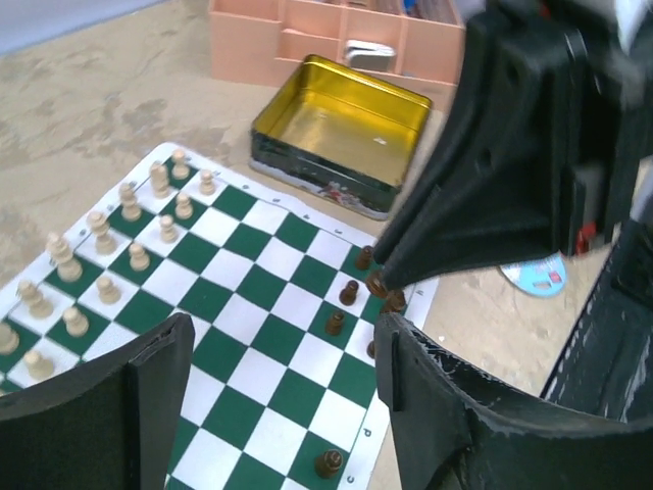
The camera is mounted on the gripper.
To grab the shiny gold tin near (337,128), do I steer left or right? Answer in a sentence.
Relative to the end effector, the shiny gold tin near (337,128) falls on the right.
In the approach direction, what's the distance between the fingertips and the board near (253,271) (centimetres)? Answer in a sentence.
In the gripper's forward direction, the gap from the tips to the board near (253,271) measures 18.3 cm.
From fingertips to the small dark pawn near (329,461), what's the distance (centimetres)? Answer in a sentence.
From the end effector fingertips to the small dark pawn near (329,461) it is 21.4 cm.
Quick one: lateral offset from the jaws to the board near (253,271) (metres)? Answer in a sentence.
Measured sideways from the fingers, the position of the board near (253,271) is 0.048 m to the left.
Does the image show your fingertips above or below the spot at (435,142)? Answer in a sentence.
The fingertips appear below the spot at (435,142) in the image.
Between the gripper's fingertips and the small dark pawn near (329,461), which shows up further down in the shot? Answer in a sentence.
The small dark pawn near (329,461) is further down in the shot.
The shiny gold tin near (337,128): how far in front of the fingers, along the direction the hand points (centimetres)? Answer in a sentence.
Moving straight along its axis, the tool tip reaches the level of the shiny gold tin near (337,128) after 40.3 cm.
